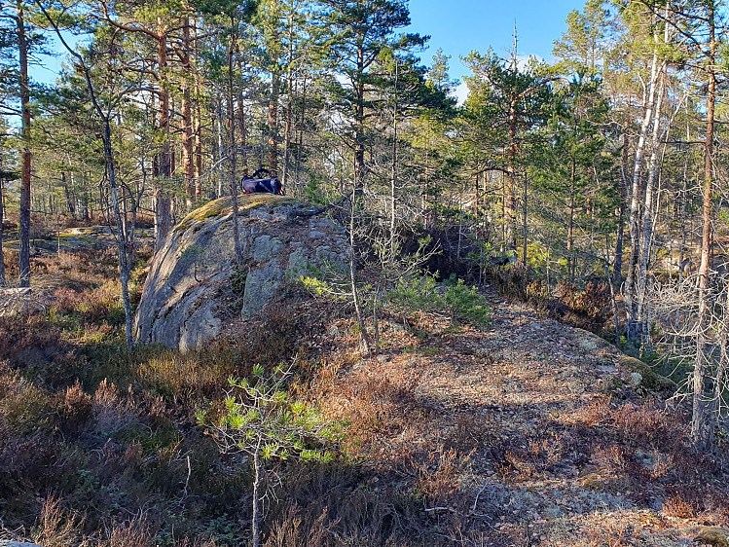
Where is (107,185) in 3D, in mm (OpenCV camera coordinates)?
(-7078, -2454, 12716)

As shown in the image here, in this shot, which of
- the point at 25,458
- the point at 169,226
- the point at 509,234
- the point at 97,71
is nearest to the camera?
the point at 25,458

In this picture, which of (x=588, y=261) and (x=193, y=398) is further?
(x=588, y=261)

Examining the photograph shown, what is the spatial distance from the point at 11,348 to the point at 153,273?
505 centimetres

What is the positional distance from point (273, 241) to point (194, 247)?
2.27 meters

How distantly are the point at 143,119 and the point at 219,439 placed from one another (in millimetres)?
10899

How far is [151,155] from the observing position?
14044 millimetres

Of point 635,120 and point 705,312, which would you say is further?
point 635,120

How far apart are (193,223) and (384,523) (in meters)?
10.5

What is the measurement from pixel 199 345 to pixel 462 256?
281 inches

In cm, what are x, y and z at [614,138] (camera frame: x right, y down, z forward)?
(969, -521, 1569)

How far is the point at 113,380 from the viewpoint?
25.3 feet

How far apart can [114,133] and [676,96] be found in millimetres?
20756

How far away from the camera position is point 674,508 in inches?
199

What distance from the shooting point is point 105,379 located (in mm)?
7413

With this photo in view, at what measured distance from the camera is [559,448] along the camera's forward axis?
5931 mm

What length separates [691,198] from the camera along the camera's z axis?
22.4m

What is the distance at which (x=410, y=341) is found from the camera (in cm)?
879

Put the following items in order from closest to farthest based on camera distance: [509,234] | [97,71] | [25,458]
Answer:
[25,458], [97,71], [509,234]

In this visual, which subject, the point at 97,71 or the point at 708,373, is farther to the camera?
the point at 97,71

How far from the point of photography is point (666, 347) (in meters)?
10.4

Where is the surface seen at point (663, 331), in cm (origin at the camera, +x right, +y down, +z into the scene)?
(476, 92, 638)

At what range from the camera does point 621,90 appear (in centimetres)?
1550
